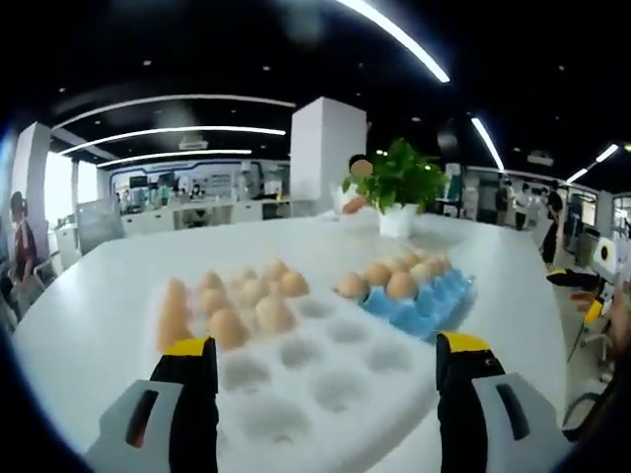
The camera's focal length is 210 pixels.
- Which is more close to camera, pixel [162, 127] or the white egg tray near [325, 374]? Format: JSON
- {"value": "white egg tray near [325, 374]"}
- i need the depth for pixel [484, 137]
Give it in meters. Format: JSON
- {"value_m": 3.341}
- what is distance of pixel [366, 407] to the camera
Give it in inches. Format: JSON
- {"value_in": 4.3}
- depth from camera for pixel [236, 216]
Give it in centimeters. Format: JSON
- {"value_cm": 257.0}
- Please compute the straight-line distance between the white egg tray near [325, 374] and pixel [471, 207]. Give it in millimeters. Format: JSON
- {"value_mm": 6972}
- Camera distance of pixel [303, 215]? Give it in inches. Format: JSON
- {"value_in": 144.3}
